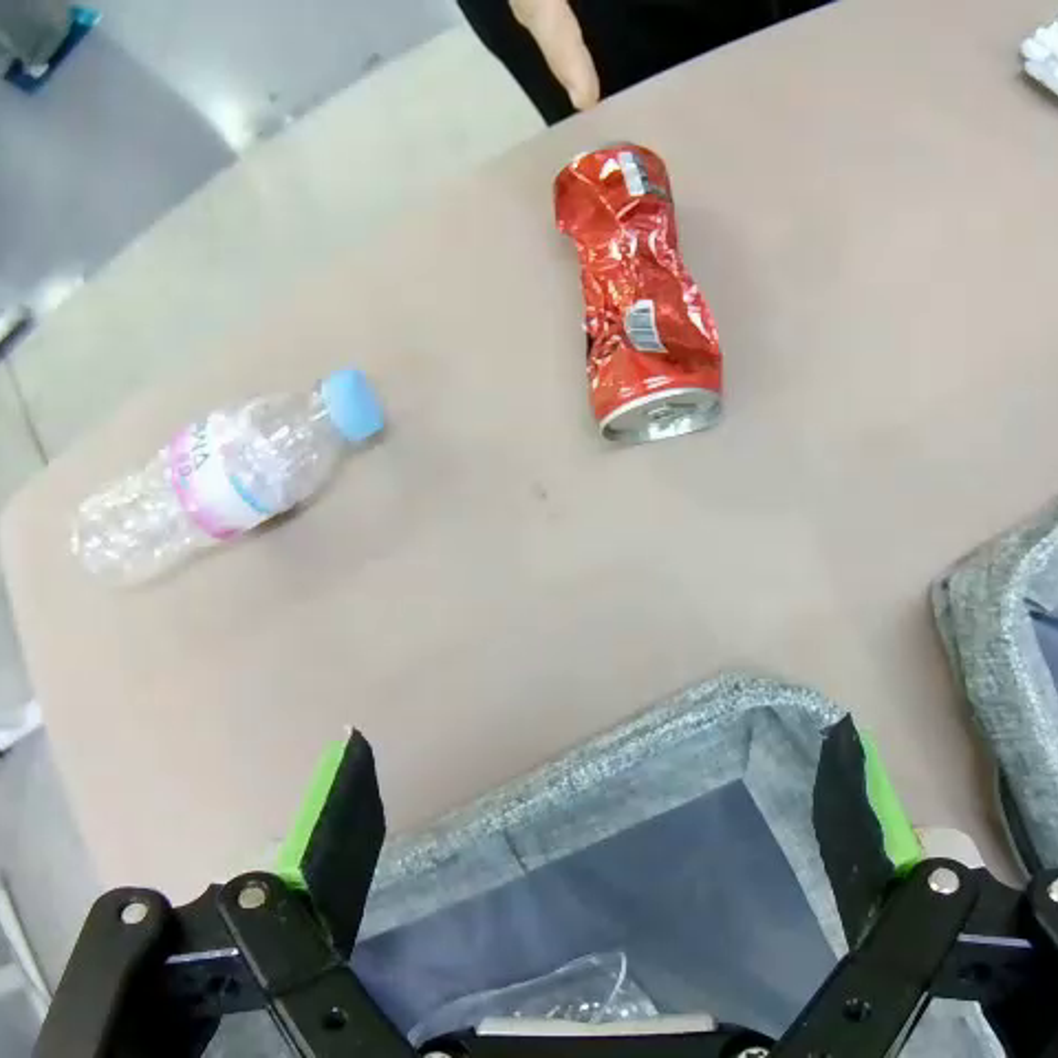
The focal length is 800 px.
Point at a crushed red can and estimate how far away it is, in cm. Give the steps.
Location: (653, 340)
Edges: (585, 302), (694, 281)
Apparent size = √((694 - 585)² + (302 - 281)²) = 111 px
Real size ≈ 4.7 cm
Distance = focal length · real size / apparent size = 800 · 4.7 / 111 = 33.9 cm
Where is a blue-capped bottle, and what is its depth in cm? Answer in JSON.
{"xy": [250, 461], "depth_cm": 33.3}
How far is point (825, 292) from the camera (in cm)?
34.5
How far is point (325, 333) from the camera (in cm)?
38.6
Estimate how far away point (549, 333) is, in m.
0.364
